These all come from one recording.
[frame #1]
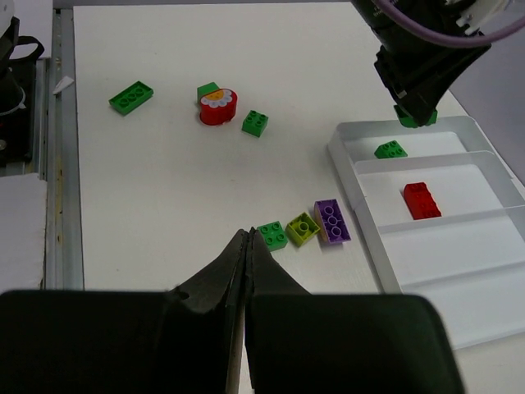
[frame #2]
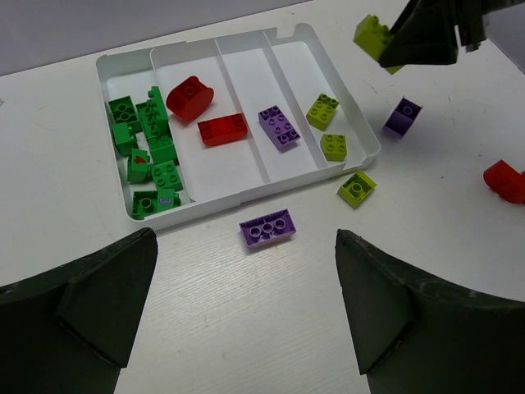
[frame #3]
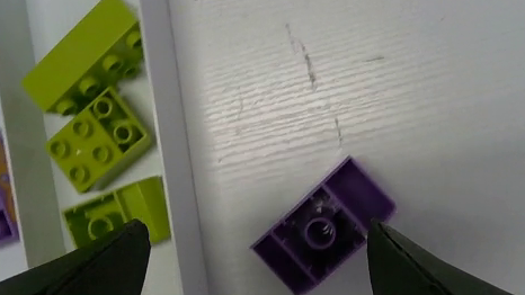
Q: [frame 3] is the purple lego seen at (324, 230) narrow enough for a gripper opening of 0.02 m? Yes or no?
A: No.
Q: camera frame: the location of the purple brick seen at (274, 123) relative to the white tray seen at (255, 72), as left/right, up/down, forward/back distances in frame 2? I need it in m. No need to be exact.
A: Right: 0.03 m, down: 0.10 m, back: 0.06 m.
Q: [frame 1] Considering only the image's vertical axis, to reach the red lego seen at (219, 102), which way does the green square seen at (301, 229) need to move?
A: Up.
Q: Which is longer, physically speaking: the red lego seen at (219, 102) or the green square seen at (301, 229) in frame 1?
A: The red lego.
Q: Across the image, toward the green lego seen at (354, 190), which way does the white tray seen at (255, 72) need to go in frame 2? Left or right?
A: Right.
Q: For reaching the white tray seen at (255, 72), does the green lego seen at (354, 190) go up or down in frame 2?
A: Up.
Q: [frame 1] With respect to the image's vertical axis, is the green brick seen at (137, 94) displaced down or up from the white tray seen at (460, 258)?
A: Up.
